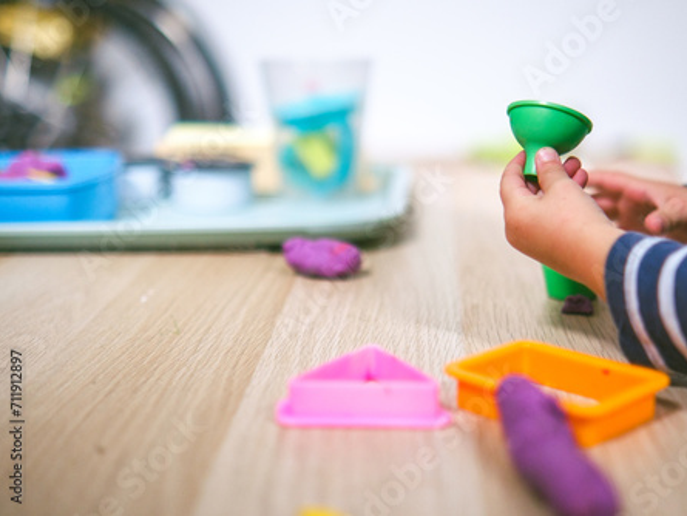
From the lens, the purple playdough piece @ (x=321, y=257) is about 0.635 meters away.
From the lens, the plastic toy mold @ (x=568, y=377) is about 0.487 meters away.
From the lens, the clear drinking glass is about 0.744 meters away.
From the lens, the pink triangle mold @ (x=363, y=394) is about 0.453 meters away.
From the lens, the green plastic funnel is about 0.514 meters away.
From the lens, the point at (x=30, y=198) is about 0.695 meters away.
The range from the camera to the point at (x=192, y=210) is 0.731 meters.
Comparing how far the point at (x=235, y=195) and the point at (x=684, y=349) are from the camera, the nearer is the point at (x=684, y=349).
